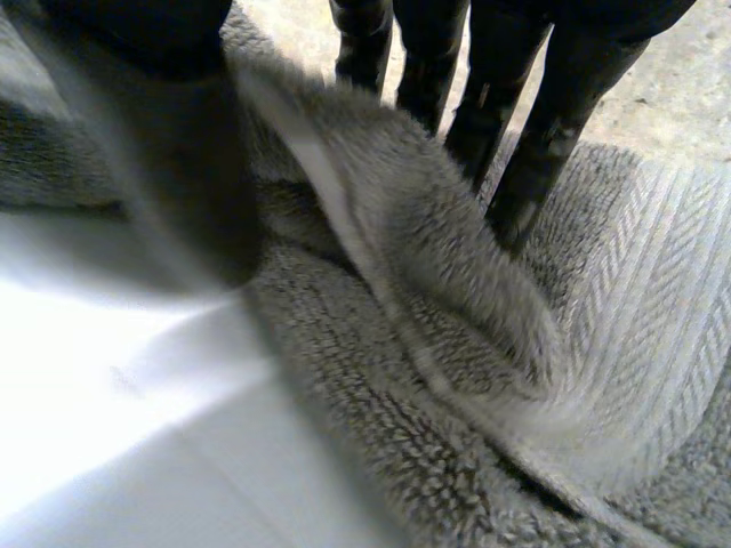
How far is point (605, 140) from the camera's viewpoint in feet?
1.678

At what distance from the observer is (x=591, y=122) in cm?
51.5

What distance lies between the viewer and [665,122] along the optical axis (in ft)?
1.575

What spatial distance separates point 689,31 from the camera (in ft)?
1.504

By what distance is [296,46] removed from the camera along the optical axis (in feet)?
2.336

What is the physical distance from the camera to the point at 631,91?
0.492 metres

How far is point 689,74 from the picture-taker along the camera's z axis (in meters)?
0.464

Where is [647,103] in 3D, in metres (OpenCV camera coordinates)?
(0.311, -0.182, 0.486)

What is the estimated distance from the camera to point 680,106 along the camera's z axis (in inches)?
18.56

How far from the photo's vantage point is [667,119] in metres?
0.479
